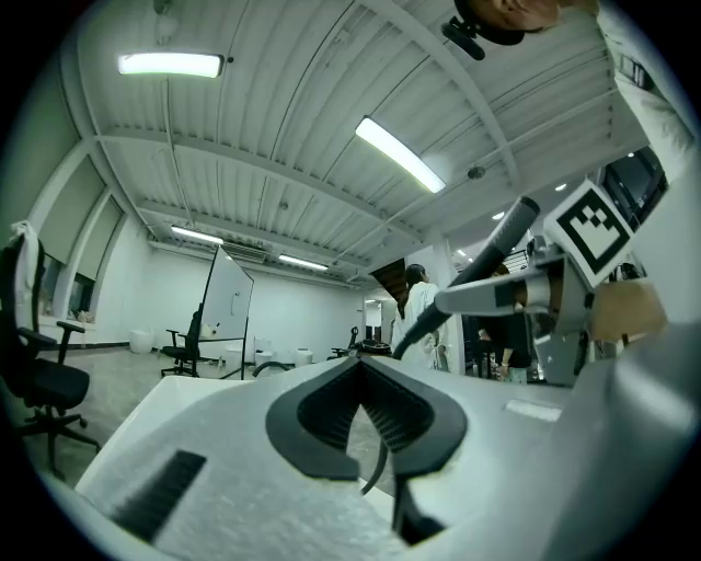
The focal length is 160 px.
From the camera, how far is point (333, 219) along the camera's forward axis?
2.800 m

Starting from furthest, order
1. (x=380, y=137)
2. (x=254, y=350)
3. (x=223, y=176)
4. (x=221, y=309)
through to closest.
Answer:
(x=254, y=350)
(x=223, y=176)
(x=221, y=309)
(x=380, y=137)

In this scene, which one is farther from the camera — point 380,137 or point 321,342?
point 321,342

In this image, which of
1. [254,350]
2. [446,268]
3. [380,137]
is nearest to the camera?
[380,137]

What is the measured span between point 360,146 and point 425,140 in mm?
709

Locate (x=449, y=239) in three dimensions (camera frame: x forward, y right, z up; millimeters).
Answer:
(2798, 1767, 710)

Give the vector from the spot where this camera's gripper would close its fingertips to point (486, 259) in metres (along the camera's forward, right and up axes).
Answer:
(0.038, 0.132, 0.073)

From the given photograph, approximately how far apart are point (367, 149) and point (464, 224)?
1.899 metres

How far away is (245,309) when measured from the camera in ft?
6.850

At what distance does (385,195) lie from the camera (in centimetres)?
224.3

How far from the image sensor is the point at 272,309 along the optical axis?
4014 millimetres

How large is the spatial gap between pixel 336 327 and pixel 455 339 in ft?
11.016

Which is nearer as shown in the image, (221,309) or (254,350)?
(221,309)

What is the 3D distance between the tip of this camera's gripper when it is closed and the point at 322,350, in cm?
488.2

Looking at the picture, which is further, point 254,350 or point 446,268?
point 254,350

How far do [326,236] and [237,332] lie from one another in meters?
2.342

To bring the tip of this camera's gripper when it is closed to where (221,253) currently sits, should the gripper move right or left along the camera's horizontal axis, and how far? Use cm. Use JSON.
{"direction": "left", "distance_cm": 129.3}

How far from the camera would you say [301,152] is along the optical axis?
1.597m

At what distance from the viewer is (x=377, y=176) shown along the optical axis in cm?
193.9

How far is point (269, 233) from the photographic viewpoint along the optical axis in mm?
3063

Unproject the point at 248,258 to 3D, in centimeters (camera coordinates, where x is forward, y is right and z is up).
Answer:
(352.3, -252.8, 46.3)

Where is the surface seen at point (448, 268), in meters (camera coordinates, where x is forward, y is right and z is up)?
(2.578, 1.586, 0.144)

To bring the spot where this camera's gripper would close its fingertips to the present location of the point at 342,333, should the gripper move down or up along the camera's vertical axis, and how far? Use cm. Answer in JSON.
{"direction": "down", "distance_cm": 168.2}

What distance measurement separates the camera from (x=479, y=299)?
0.382 ft

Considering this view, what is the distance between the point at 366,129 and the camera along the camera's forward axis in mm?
1088

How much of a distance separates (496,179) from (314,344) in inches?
206.29

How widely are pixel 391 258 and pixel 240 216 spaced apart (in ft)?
10.422
